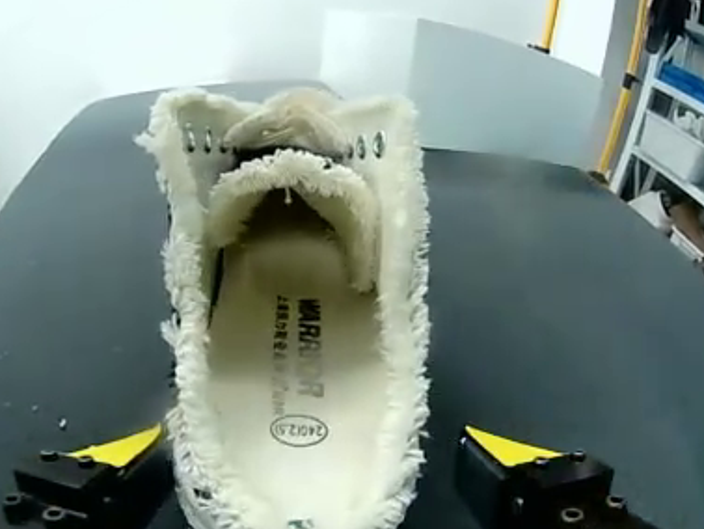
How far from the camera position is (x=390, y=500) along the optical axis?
0.252ft

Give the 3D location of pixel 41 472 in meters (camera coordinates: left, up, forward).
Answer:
(0.065, -0.043, 0.055)

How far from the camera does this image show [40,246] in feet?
0.659

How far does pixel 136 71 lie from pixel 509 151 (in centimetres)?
133.0

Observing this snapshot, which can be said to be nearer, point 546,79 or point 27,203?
point 27,203

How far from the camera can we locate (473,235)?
0.880 ft

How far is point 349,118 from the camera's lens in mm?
153

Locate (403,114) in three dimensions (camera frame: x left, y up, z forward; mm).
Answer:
(-17, 49, 121)

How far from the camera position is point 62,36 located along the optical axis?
936 millimetres

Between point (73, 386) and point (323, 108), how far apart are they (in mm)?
165

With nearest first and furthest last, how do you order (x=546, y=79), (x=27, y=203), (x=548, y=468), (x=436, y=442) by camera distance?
(x=548, y=468)
(x=436, y=442)
(x=27, y=203)
(x=546, y=79)

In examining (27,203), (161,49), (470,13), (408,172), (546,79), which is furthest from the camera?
(470,13)

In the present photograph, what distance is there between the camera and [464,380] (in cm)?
16.5

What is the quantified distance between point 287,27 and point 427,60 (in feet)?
3.881

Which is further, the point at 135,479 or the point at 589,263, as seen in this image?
the point at 589,263

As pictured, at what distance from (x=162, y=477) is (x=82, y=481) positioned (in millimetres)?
35

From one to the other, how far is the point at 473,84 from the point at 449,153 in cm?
8.2

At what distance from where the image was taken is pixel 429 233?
26.5 centimetres

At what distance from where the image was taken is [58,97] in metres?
1.070

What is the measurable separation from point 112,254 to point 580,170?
0.547 meters

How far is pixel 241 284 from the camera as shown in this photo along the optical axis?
0.466 feet

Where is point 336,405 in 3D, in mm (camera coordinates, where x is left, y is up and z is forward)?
(4, -42, 112)

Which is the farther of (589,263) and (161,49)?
(161,49)
